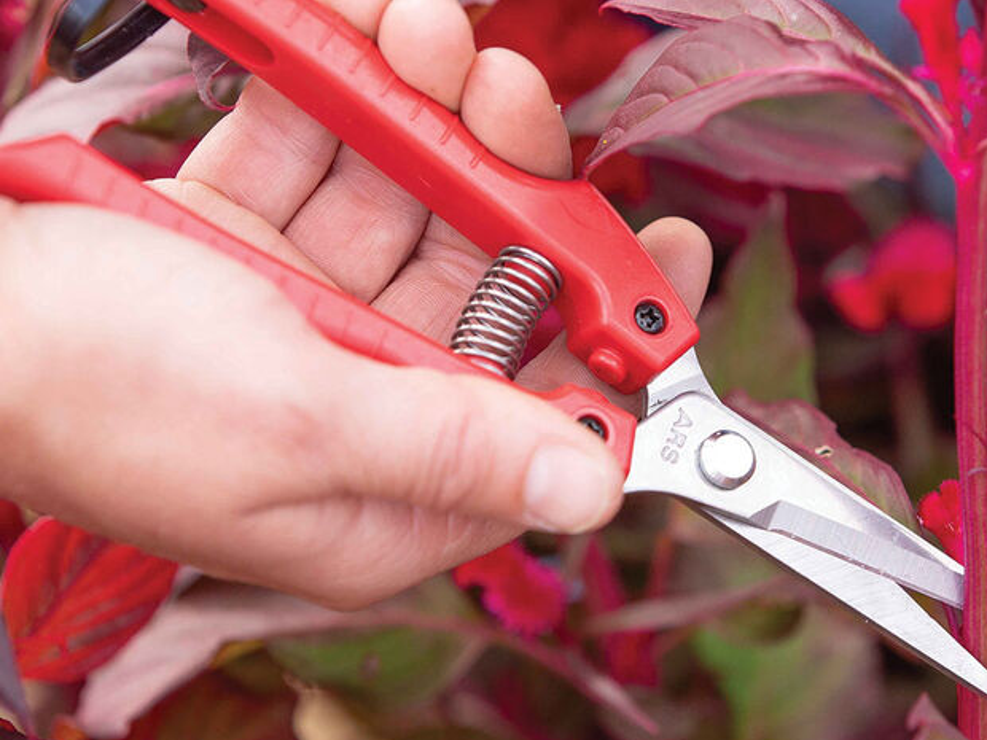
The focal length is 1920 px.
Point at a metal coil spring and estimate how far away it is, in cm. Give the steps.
Location: (505, 309)
Endpoints: (476, 363), (537, 253)
Size in the image = √((537 - 476)² + (363 - 253)²) = 126 px
Real size ≈ 2.0 cm
Depth = focal length × real size / size in the image = 1920 × 2.0 / 126 = 30.5 cm
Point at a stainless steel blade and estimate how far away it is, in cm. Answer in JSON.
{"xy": [784, 490], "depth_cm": 29.7}
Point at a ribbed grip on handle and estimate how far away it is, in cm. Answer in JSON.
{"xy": [416, 142], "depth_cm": 31.1}
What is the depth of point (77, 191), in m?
0.291
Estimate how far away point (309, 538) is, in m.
0.288
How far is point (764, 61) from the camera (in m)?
0.268
